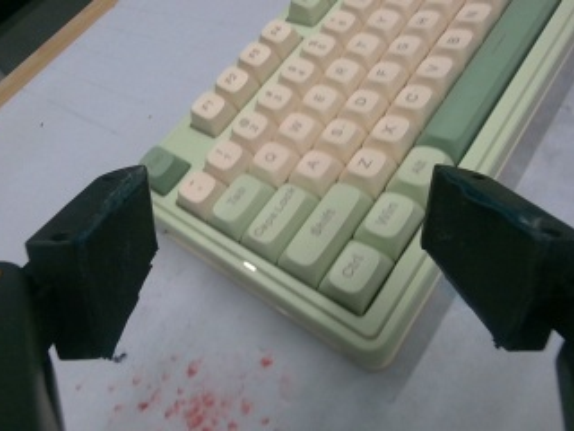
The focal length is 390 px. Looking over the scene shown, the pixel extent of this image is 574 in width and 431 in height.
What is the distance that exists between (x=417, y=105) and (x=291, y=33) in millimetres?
83

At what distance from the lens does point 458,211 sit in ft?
0.312

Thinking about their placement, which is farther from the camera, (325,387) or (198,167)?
(198,167)

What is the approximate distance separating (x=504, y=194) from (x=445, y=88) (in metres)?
0.095

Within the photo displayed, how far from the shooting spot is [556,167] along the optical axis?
164mm

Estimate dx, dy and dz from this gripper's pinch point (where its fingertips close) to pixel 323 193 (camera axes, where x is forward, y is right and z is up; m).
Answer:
(0.050, 0.015, 0.004)

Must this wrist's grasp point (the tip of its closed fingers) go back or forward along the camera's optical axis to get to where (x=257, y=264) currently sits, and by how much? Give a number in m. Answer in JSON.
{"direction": "forward", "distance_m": 0.042}

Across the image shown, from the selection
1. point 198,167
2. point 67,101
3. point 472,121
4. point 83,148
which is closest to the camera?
point 472,121

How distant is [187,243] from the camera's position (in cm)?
17.9

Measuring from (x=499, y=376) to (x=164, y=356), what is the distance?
0.129 meters

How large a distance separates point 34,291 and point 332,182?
0.374 feet

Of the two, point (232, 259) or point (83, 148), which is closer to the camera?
point (232, 259)

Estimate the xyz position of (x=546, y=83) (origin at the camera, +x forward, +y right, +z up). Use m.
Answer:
(0.173, 0.112, 0.057)

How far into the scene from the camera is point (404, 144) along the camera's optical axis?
15.6 cm

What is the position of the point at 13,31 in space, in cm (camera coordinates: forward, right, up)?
(133.1, -97.2, 65.4)

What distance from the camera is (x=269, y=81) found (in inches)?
7.74

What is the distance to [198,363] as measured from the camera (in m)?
0.160

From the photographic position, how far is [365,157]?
0.156 m

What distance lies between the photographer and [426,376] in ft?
0.449

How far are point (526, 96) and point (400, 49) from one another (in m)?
0.056

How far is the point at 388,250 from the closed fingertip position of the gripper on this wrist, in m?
0.049

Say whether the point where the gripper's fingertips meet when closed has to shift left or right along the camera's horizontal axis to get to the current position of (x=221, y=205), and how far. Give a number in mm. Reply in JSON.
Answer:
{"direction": "left", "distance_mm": 27}

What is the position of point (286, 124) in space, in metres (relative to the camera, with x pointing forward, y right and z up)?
(0.174, -0.001, 0.040)

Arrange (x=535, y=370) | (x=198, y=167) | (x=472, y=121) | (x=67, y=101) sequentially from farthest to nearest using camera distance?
1. (x=67, y=101)
2. (x=198, y=167)
3. (x=472, y=121)
4. (x=535, y=370)

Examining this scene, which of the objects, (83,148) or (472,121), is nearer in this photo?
(472,121)

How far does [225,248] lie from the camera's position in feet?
0.515

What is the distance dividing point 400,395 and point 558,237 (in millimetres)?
86
